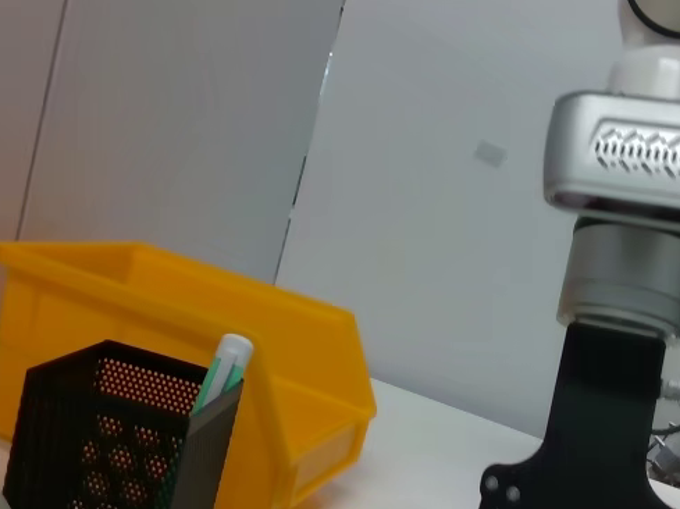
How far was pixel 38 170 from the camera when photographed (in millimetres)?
579

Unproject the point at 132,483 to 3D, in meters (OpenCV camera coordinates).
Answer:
(-0.083, 0.092, 0.343)

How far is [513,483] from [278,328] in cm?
24.7

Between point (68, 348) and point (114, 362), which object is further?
point (68, 348)

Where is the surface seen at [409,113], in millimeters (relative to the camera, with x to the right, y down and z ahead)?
(74, -150, 898)

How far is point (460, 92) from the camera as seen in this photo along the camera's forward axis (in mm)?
879

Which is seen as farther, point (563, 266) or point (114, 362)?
point (563, 266)

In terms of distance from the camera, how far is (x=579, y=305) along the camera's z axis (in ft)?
1.208

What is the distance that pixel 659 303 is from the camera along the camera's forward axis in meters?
0.356

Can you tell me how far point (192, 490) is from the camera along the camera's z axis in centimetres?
36.3

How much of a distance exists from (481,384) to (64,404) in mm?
606

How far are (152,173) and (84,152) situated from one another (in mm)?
86

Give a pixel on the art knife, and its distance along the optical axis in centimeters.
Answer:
[224, 366], 39.4 centimeters

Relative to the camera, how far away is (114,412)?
34.1 cm

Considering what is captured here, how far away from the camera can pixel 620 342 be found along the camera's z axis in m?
0.366

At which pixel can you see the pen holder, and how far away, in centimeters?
[113, 484], 34.6 centimeters

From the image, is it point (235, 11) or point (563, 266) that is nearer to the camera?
point (235, 11)

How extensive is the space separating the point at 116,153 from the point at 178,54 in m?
0.098

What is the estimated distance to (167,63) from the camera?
26.43 inches
